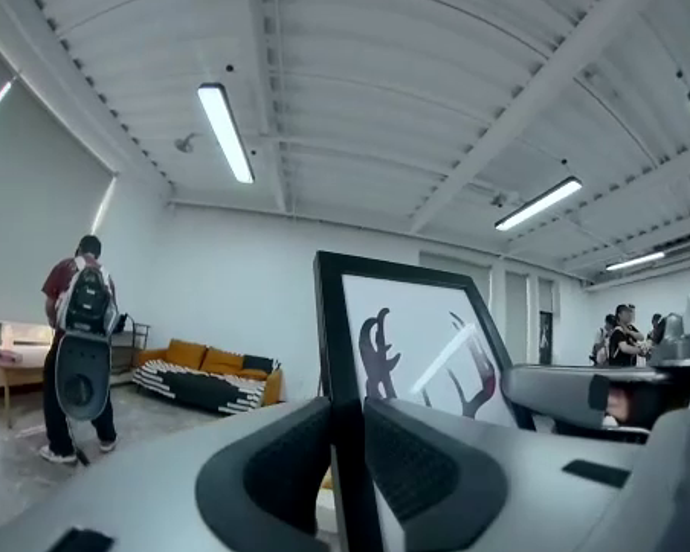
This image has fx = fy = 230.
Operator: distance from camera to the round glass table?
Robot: I can't spot any round glass table.
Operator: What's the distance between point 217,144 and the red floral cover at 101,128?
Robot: I can't spot any red floral cover.
